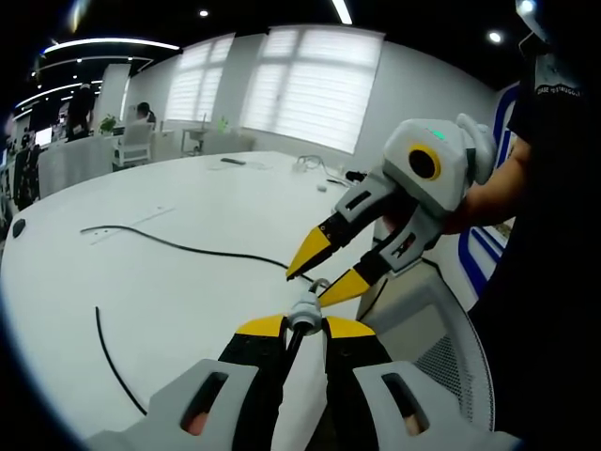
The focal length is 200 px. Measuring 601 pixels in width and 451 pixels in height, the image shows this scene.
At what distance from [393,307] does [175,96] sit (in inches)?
197.13

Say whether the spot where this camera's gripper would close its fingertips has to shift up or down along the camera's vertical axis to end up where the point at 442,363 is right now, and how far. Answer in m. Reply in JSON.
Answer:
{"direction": "down", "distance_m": 0.110}

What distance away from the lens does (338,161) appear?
235.0 cm

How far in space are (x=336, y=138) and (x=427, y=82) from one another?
57.05 inches

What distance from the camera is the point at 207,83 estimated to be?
2.610 m

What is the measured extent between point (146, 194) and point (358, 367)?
785mm

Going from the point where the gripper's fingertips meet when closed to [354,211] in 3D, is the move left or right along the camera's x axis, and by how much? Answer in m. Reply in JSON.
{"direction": "right", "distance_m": 0.040}

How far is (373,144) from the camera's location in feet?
6.931

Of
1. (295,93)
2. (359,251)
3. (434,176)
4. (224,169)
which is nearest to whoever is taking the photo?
(434,176)

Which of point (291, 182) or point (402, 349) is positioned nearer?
point (402, 349)

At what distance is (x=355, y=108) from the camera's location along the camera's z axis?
205.8 centimetres

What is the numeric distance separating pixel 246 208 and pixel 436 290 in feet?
1.950

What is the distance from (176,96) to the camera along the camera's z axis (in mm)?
2929

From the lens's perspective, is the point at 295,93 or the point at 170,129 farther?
the point at 170,129

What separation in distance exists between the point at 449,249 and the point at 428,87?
2011 millimetres

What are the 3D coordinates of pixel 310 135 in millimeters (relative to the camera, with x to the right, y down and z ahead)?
(86, -1204, 2394)

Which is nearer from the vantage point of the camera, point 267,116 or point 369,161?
point 369,161

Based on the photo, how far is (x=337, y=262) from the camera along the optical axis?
502 mm

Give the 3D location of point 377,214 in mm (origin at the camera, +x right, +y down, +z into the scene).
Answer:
(68, -12, 174)

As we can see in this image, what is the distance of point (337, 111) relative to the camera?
215.0 cm

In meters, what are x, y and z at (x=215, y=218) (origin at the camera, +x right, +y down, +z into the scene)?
(-0.258, -0.028, 0.541)

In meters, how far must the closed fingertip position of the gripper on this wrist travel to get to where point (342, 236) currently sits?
0.076

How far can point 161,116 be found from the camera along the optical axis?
3241 mm

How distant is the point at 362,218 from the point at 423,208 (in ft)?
0.186

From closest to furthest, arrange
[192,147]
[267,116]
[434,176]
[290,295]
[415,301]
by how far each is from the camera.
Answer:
[434,176]
[415,301]
[290,295]
[267,116]
[192,147]

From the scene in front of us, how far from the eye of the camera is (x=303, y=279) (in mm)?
413

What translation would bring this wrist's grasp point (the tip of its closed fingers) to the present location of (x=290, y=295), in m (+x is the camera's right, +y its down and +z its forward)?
(-0.029, 0.070, 0.248)
